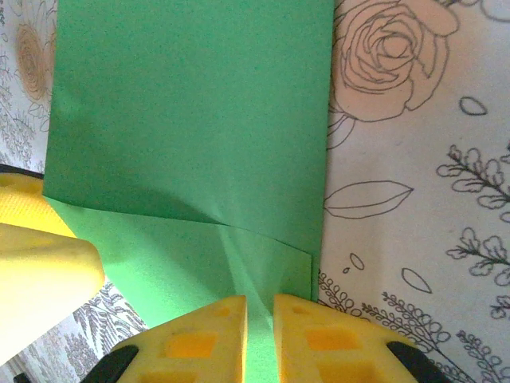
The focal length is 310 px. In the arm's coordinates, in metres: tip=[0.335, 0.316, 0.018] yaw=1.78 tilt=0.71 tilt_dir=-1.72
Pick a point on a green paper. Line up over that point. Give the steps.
Green paper: at (172, 269)
Where the gripper would land: (261, 309)
Gap right in the picture ~ -0.035 m
Gap up in the picture ~ 0.005 m
Picture right, in the arm's axes = (cos(yaw), sin(yaw)) = (cos(1.78), sin(1.78)) = (-0.208, 0.978)
Picture up, in the arm's axes = (-sin(yaw), cos(yaw)) = (-0.978, -0.208)
Move = gap right * picture right + gap up * picture up = -0.035 * (-0.208, 0.978) + 0.005 * (-0.978, -0.208) = (0.002, -0.035) m
Goal = tip + move = (0.335, 0.316) + (0.002, -0.035) = (0.337, 0.281) m
Length of the move = sqrt(0.002**2 + (-0.035)**2) = 0.035 m
Already lined up (within 0.02 m)? 0.035 >= 0.02, so no
